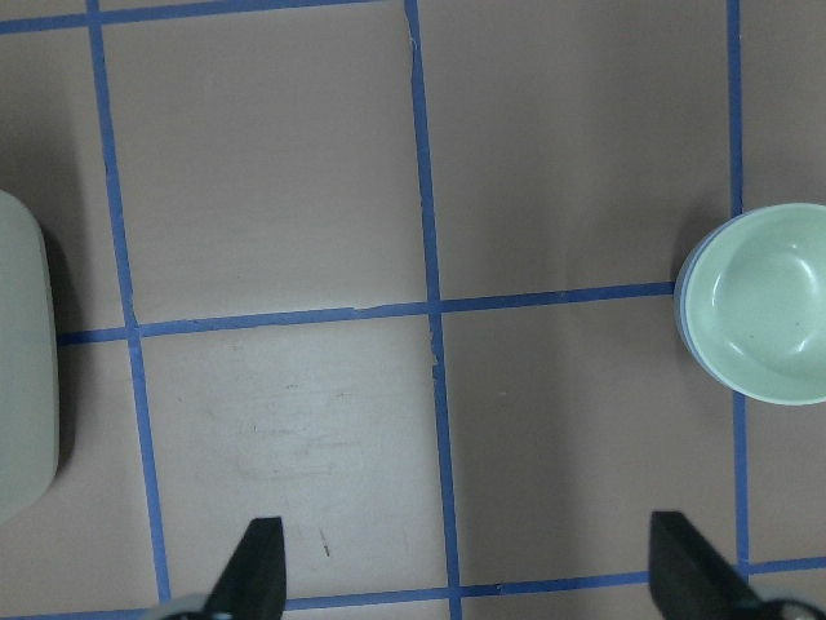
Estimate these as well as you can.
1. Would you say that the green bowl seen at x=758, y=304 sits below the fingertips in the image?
No.
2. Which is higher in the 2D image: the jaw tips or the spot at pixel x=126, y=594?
The jaw tips.
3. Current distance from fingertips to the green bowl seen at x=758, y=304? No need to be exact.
Approximately 40 centimeters.
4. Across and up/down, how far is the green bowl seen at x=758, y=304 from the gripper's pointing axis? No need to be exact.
Right by 25 centimeters / up by 3 centimeters.
